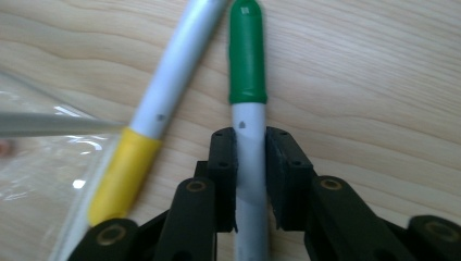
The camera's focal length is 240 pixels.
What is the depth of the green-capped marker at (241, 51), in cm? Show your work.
Actual size ≈ 1.3 cm
Opposite edges: (228, 52), (263, 51)
Size in the image = √((263 − 228)² + (52 − 51)²) = 35 px
Depth = focal length × actual size / size in the image = 240 × 1.3 / 35 = 8.9 cm
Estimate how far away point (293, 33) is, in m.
0.113
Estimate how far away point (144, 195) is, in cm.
11.7
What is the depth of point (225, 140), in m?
0.082
